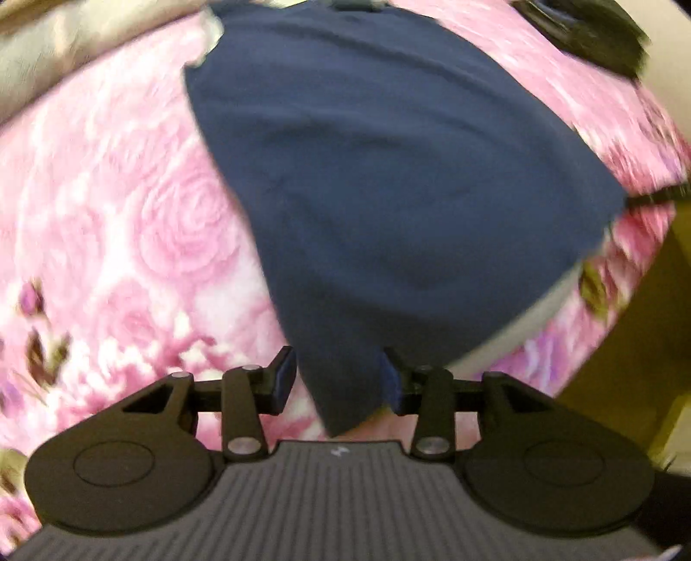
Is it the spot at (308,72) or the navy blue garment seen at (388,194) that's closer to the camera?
The navy blue garment seen at (388,194)
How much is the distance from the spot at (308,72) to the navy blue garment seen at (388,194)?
Approximately 0.178m
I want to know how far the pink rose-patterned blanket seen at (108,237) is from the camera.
Approximately 0.208m
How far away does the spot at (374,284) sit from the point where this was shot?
Approximately 0.198m
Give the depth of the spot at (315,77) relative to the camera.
Approximately 0.280m
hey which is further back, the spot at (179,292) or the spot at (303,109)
The spot at (303,109)
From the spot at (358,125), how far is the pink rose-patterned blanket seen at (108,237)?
Approximately 0.226m
